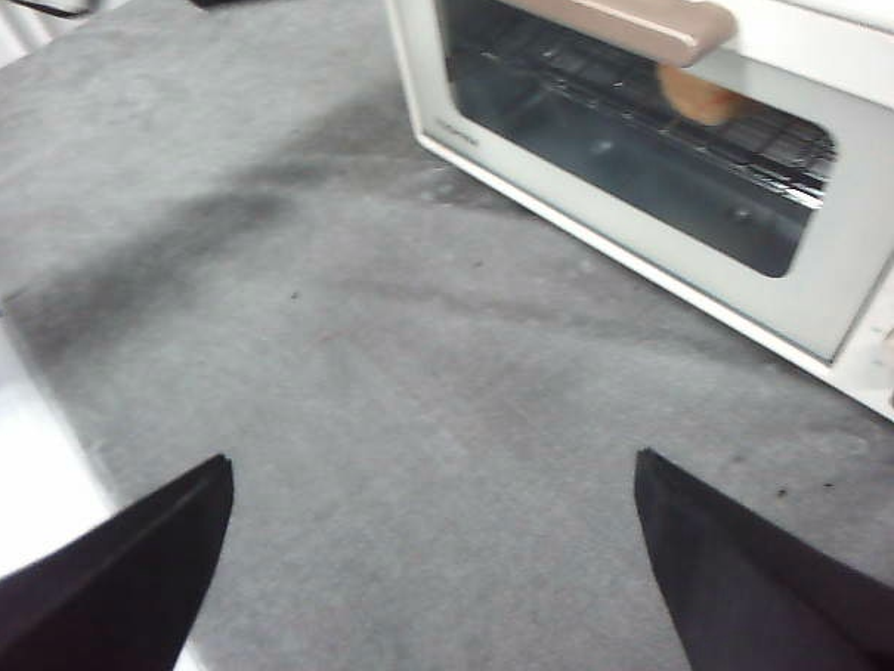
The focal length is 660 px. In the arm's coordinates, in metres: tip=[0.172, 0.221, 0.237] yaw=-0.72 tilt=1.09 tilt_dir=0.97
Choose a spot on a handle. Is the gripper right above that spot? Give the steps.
Handle: at (668, 28)
Going straight down, the gripper lands: below the picture
Offset right in the picture ~ 0.079 m
Offset up in the picture ~ 0.173 m
Picture right, in the arm's axes = (cos(yaw), sin(yaw)) = (cos(-0.72), sin(-0.72)) = (0.752, -0.659)
Picture up, in the arm's axes = (-sin(yaw), cos(yaw)) = (0.659, 0.752)
Move = offset right * picture right + offset up * picture up = 0.079 * (0.752, -0.659) + 0.173 * (0.659, 0.752) = (0.173, 0.078) m
Target = tip + move = (0.172, 0.221) + (0.173, 0.078) = (0.345, 0.299) m
Distance to move = sqrt(0.173**2 + 0.078**2) = 0.190 m
Lined up (within 0.02 m)? 0.190 >= 0.02, so no
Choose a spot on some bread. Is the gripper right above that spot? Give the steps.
Bread: at (702, 101)
Going straight down, the gripper lands: below the picture
Offset right in the picture ~ 0.107 m
Offset up in the picture ~ 0.216 m
Picture right, in the arm's axes = (cos(yaw), sin(yaw)) = (cos(-0.72), sin(-0.72)) = (0.752, -0.659)
Picture up, in the arm's axes = (-sin(yaw), cos(yaw)) = (0.659, 0.752)
Move = offset right * picture right + offset up * picture up = 0.107 * (0.752, -0.659) + 0.216 * (0.659, 0.752) = (0.223, 0.092) m
Target = tip + move = (0.172, 0.221) + (0.223, 0.092) = (0.395, 0.313) m
Distance to move = sqrt(0.223**2 + 0.092**2) = 0.241 m
Lined up (within 0.02 m)? 0.241 >= 0.02, so no
